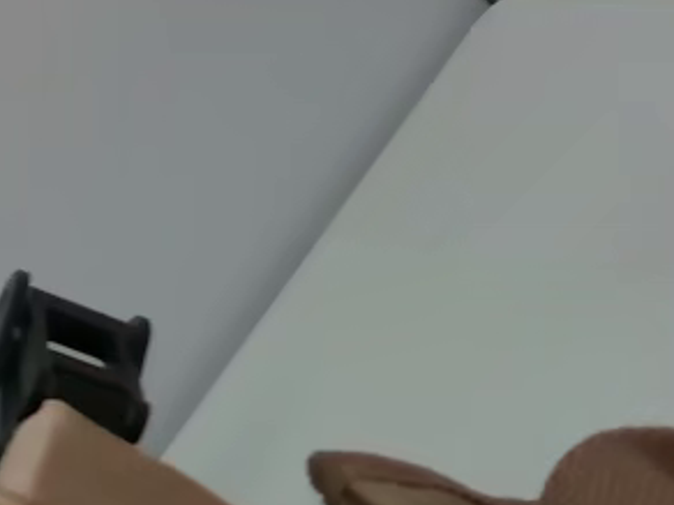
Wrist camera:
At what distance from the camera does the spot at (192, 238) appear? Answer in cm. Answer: Around 84.1 centimeters.
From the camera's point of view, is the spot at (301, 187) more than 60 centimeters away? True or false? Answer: True.
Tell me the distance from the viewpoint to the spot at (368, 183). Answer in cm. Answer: About 82.8 centimeters from the camera.
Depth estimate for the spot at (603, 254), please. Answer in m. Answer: I'd say 0.626 meters.
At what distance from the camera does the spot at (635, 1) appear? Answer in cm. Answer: It's roughly 74.1 centimeters from the lens.
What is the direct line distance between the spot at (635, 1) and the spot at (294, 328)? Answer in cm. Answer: Approximately 25.3 centimeters.
